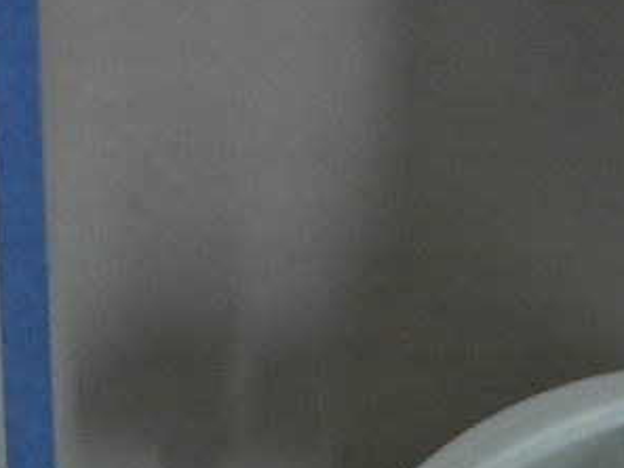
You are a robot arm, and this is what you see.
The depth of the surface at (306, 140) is 19.2 centimeters.
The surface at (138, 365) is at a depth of 19.6 centimeters.
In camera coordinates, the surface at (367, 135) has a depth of 19.3 centimeters.
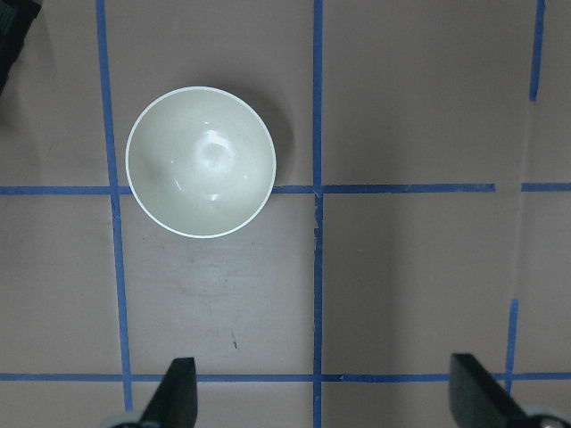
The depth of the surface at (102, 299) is 50.9 centimeters.
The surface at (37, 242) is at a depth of 49.8 centimeters.
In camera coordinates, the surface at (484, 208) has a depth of 48.7 centimeters.
